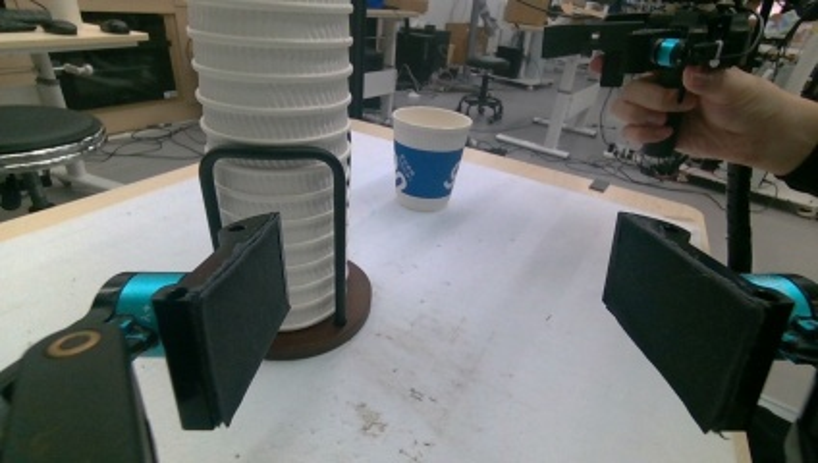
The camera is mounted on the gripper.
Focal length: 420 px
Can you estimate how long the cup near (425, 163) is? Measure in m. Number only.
0.109
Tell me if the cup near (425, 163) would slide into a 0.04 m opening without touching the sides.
no
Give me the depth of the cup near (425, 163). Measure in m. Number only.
0.404
